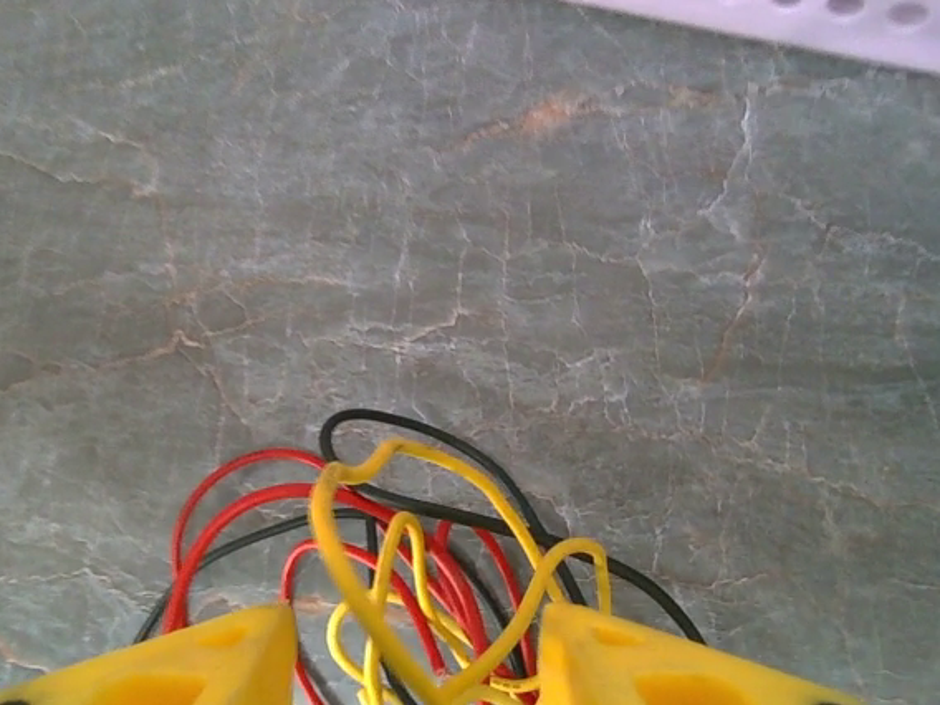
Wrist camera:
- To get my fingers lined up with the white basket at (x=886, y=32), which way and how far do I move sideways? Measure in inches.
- That's 5.0 in to the right.
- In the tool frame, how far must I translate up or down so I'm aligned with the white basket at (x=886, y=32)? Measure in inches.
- It's 3.3 in up.
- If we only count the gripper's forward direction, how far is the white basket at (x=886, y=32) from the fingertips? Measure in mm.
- Looks like 129 mm.
